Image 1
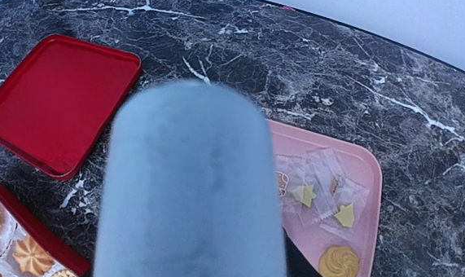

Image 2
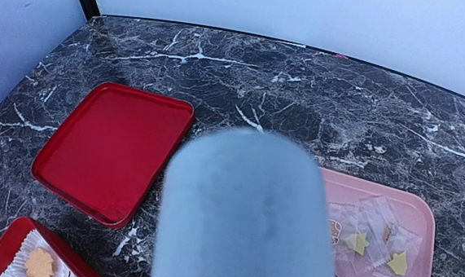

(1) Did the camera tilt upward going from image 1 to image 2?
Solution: Yes
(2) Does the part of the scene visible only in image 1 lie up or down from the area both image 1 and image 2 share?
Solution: Down
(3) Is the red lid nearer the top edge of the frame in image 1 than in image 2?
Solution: Yes
